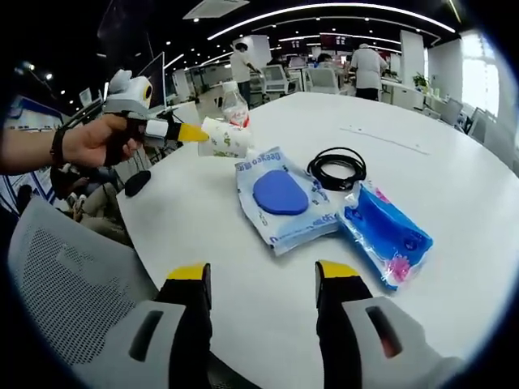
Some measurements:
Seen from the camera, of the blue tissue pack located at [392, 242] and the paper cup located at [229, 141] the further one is the paper cup.
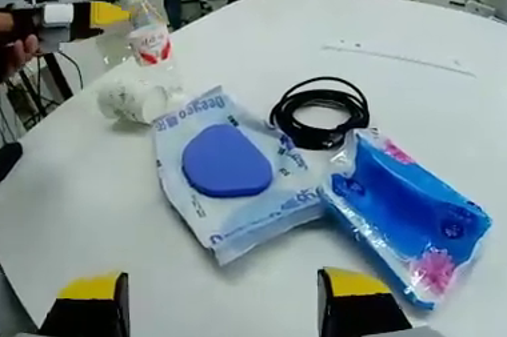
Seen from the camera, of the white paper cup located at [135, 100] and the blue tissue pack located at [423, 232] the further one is the white paper cup.
